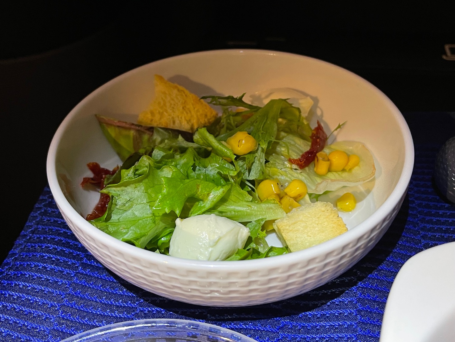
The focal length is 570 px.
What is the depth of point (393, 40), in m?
0.298
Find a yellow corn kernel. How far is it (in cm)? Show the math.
Position in the image: (242, 143)
Edge pixels: (226, 142), (257, 144)
Size in pixels = √((257 - 226)² + (144 - 142)²) = 31 px
Physical size ≈ 1.3 cm
Depth = focal length · physical size / size in pixels = 570 · 1.3 / 31 = 23.9 cm
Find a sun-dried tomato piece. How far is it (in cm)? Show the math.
Position in the image: (100, 185)
Edge pixels: (97, 218), (99, 164)
Size in pixels = √((99 - 97)² + (218 - 164)²) = 54 px
Physical size ≈ 2.2 cm
Depth = focal length · physical size / size in pixels = 570 · 2.2 / 54 = 23.2 cm
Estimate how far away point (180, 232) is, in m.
0.197
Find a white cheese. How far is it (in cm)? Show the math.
Position in the image: (207, 237)
Edge pixels: (171, 240), (249, 234)
Size in pixels = √((249 - 171)² + (240 - 234)²) = 78 px
Physical size ≈ 2.7 cm
Depth = focal length · physical size / size in pixels = 570 · 2.7 / 78 = 19.7 cm
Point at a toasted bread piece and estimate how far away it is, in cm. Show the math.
Position in the image: (176, 108)
Edge pixels: (151, 103), (215, 116)
Size in pixels = √((215 - 151)² + (116 - 103)²) = 65 px
Physical size ≈ 2.9 cm
Depth = focal length · physical size / size in pixels = 570 · 2.9 / 65 = 25.4 cm
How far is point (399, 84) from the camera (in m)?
0.285
